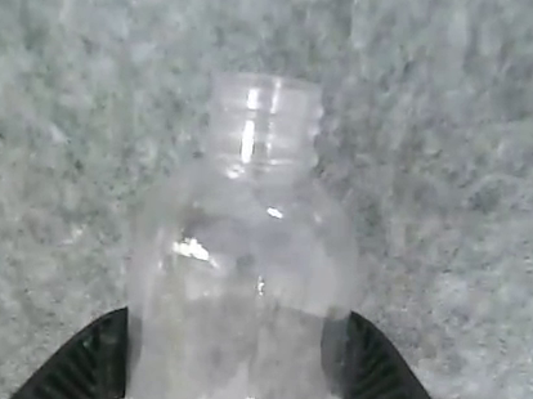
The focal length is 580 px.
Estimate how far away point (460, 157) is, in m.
0.120
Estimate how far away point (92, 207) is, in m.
0.127
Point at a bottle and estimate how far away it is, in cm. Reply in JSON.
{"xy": [243, 278], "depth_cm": 12.3}
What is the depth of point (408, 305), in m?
0.135
